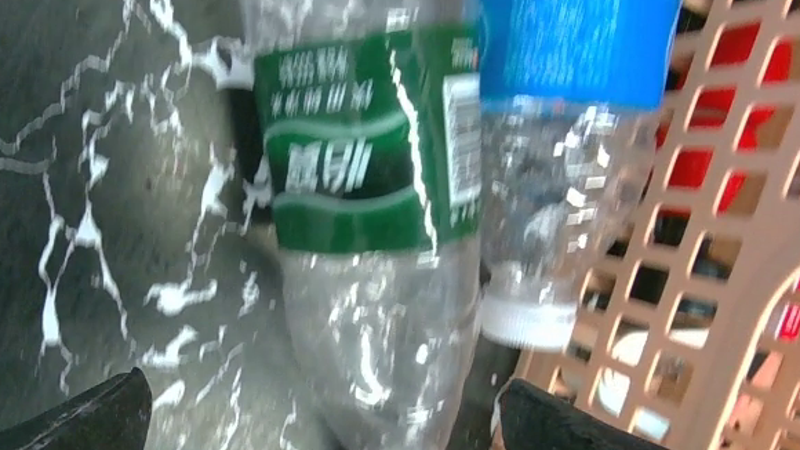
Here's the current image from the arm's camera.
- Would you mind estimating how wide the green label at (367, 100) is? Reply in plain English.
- 5.6 cm
